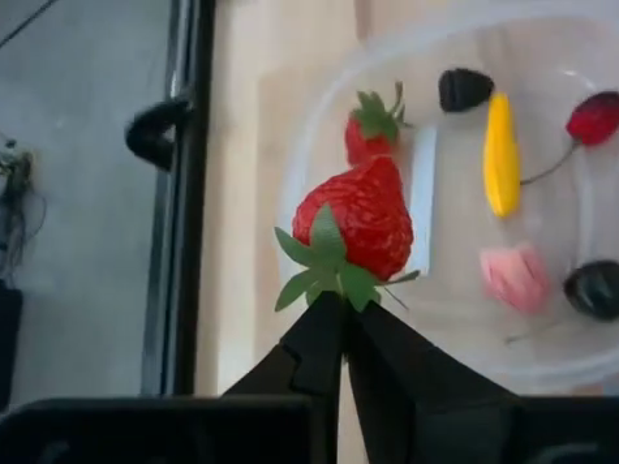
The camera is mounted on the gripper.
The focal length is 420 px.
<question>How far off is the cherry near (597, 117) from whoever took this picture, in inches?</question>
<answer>7in</answer>
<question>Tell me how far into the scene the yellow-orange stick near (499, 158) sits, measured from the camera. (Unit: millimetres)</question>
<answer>200mm</answer>
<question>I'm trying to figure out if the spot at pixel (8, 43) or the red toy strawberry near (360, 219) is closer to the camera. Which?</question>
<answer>the red toy strawberry near (360, 219)</answer>
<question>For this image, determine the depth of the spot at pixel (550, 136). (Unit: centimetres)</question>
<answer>21cm</answer>
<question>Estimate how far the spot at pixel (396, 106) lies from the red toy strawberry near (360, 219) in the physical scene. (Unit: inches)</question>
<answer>6in</answer>
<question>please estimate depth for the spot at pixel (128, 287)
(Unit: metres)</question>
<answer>1.50m</answer>
